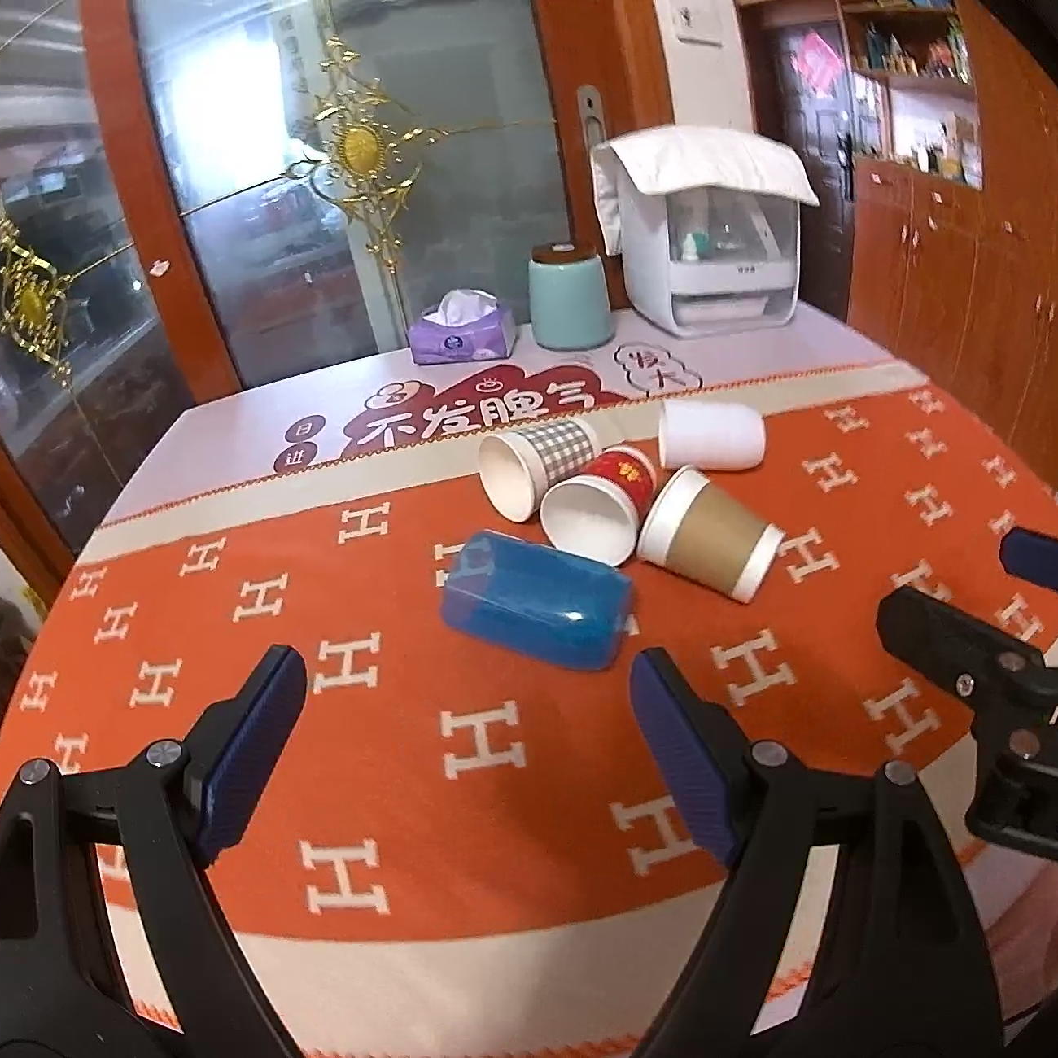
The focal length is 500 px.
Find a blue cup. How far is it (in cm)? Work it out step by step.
Location: (536, 599)
Opposite edges: (447, 572), (626, 629)
Size in pixels = √((626 - 447)² + (629 - 572)²) = 188 px
Actual size ≈ 11.6 cm
Depth = focal length × actual size / size in pixels = 500 × 11.6 / 188 = 30.9 cm
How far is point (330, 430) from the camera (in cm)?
60.0
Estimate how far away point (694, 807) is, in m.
0.07
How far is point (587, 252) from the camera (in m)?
0.60
